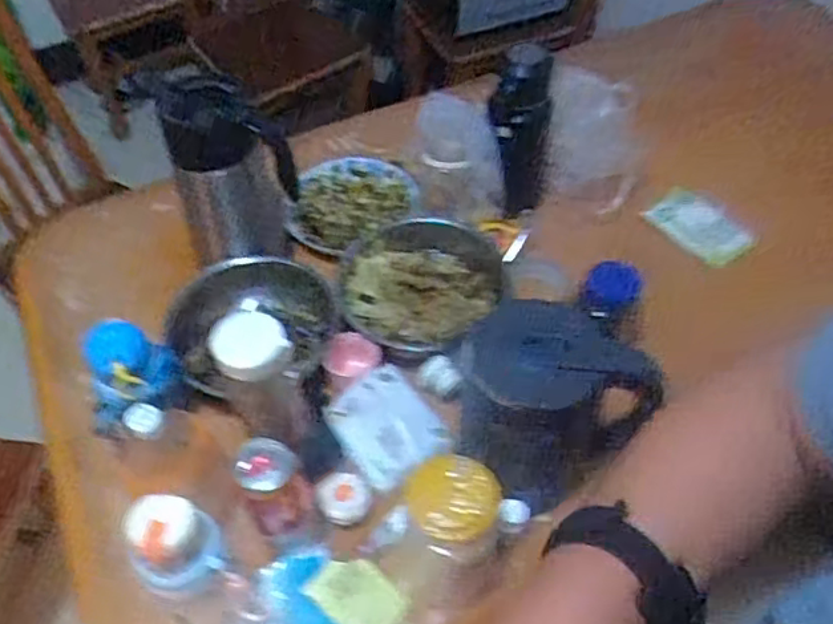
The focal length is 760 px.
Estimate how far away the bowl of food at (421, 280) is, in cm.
100.9
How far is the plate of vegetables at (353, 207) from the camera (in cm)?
112.3
